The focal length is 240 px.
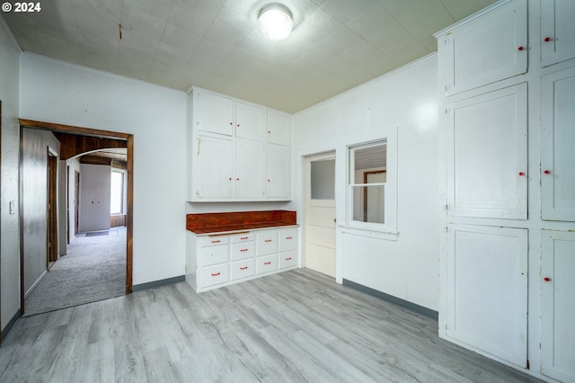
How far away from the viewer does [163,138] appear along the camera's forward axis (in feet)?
11.3

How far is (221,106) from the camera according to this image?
3.67 m

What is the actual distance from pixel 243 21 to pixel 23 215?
3.28 meters

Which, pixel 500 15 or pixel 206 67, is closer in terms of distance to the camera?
pixel 500 15

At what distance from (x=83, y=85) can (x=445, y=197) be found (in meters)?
4.23

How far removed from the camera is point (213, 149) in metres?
3.61

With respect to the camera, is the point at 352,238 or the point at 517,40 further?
the point at 352,238

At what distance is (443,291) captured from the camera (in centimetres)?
223

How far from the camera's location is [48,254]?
4.42 m

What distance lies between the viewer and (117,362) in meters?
1.88

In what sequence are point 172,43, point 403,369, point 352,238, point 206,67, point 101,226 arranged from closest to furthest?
point 403,369 < point 172,43 < point 206,67 < point 352,238 < point 101,226

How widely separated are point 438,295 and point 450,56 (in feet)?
7.61

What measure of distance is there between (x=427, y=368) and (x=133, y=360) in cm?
232

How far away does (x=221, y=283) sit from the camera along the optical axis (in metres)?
3.41

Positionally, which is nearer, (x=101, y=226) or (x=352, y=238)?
(x=352, y=238)

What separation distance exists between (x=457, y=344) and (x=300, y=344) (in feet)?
4.59

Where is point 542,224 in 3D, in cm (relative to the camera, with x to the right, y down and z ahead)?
(185, 24, 173)

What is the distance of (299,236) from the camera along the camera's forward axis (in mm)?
4344

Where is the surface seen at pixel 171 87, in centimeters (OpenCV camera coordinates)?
(-170, -151, 348)

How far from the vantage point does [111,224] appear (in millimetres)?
9305

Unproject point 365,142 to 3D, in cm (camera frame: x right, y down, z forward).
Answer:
(107, -68, 329)

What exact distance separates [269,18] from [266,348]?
2778 mm

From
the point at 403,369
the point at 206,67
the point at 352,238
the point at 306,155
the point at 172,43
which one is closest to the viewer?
the point at 403,369
